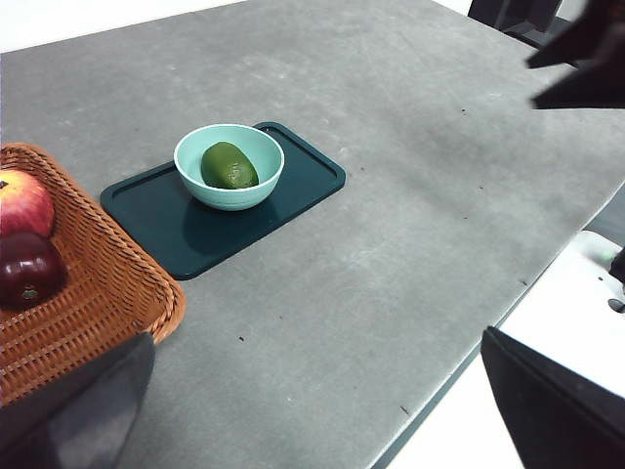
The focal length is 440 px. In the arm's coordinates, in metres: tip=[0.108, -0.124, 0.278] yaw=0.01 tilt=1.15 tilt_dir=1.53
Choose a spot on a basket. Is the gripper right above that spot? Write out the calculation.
Basket: pixel (89, 292)
Spot straight below the gripper: below the picture
Error right in the picture ≈ -0.193 m
Error up in the picture ≈ 0.194 m
Picture right, in the arm's axes = (cos(yaw), sin(yaw)) = (cos(0.01), sin(0.01)) = (1.000, 0.010)
Picture up, in the arm's axes = (-sin(yaw), cos(yaw)) = (-0.010, 1.000)
Move = error right × picture right + error up × picture up = -0.193 × (1.000, 0.010) + 0.194 × (-0.010, 1.000) = (-0.195, 0.192) m
New position = tip + move = (0.108, -0.124) + (-0.195, 0.192) = (-0.087, 0.068) m
Distance to move = √((-0.195)² + 0.192²) = 0.274 m
Lined up (within 0.02 m)? 0.274 ≥ 0.02, so no
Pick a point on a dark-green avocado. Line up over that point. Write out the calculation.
Dark-green avocado: pixel (229, 166)
Spot straight below the gripper: below the picture
Error right in the picture ≈ -0.083 m
Error up in the picture ≈ 0.348 m
Picture right, in the arm's axes = (cos(yaw), sin(yaw)) = (cos(0.01), sin(0.01)) = (1.000, 0.010)
Picture up, in the arm's axes = (-sin(yaw), cos(yaw)) = (-0.010, 1.000)
Move = error right × picture right + error up × picture up = -0.083 × (1.000, 0.010) + 0.348 × (-0.010, 1.000) = (-0.086, 0.347) m
New position = tip + move = (0.108, -0.124) + (-0.086, 0.347) = (0.022, 0.223) m
Distance to move = √((-0.086)² + 0.347²) = 0.357 m
Lined up before moving (within 0.02 m)? 0.357 ≥ 0.02, so no
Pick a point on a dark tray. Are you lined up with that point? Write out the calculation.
Dark tray: pixel (186, 235)
Spot straight below the gripper: below the picture
Error right in the picture ≈ -0.122 m
Error up in the picture ≈ 0.280 m
Picture right, in the arm's axes = (cos(yaw), sin(yaw)) = (cos(0.01), sin(0.01)) = (1.000, 0.010)
Picture up, in the arm's axes = (-sin(yaw), cos(yaw)) = (-0.010, 1.000)
Move = error right × picture right + error up × picture up = -0.122 × (1.000, 0.010) + 0.280 × (-0.010, 1.000) = (-0.125, 0.279) m
New position = tip + move = (0.108, -0.124) + (-0.125, 0.279) = (-0.017, 0.155) m
Distance to move = √((-0.125)² + 0.279²) = 0.306 m
Lined up (within 0.02 m)? 0.306 ≥ 0.02, so no
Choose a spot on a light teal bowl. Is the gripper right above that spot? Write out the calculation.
Light teal bowl: pixel (256, 190)
Spot straight below the gripper: below the picture
Error right in the picture ≈ -0.048 m
Error up in the picture ≈ 0.316 m
Picture right, in the arm's axes = (cos(yaw), sin(yaw)) = (cos(0.01), sin(0.01)) = (1.000, 0.010)
Picture up, in the arm's axes = (-sin(yaw), cos(yaw)) = (-0.010, 1.000)
Move = error right × picture right + error up × picture up = -0.048 × (1.000, 0.010) + 0.316 × (-0.010, 1.000) = (-0.051, 0.316) m
New position = tip + move = (0.108, -0.124) + (-0.051, 0.316) = (0.057, 0.192) m
Distance to move = √((-0.051)² + 0.316²) = 0.320 m
Lined up (within 0.02 m)? 0.320 ≥ 0.02, so no
